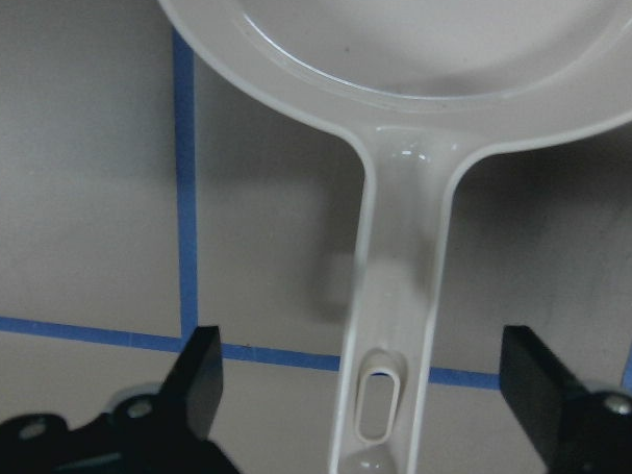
[request] How far is the surface at <455, 207> from where the picture was taken? Give it in millimetres. Number only.
[reply] 235
[request] Straight-line distance, the surface at <455, 207> to the surface at <548, 306>? Give it in millimetres. Number only.
[reply] 71
[request] What's the depth of the surface at <548, 306> in this frame? Give it in millimetres. Number only.
[reply] 244
[request] Identify the one closer to the camera: the surface at <93, 256> or the surface at <376, 68>.
[reply] surface at <376, 68>
[request] Could you estimate how far the surface at <542, 270> is from the camera? Give it in millimetres. Number only.
[reply] 238
[request] If I'm looking through this camera, how far away is the surface at <212, 158>? Give it in millimetres. Number only.
[reply] 243
[request] Along the viewing direction, how far away is the surface at <588, 20>? Give it in millimetres. Number only.
[reply] 200
